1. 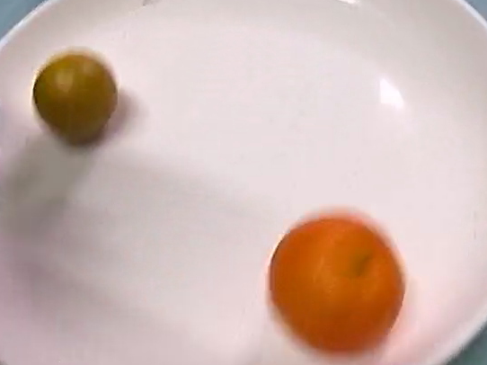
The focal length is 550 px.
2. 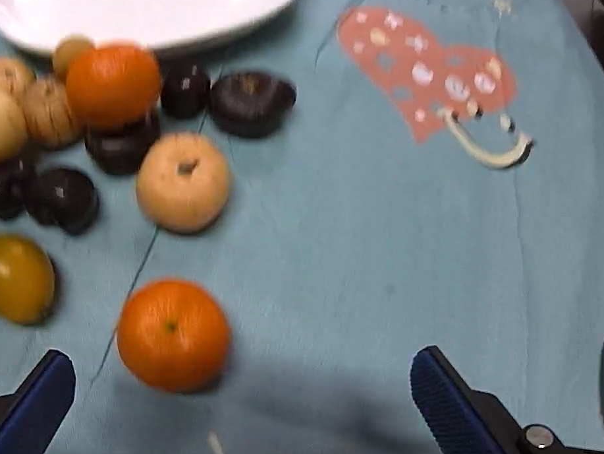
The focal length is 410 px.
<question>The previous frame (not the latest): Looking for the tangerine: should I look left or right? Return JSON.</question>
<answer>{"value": "right"}</answer>
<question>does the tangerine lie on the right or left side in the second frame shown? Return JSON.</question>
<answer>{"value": "left"}</answer>
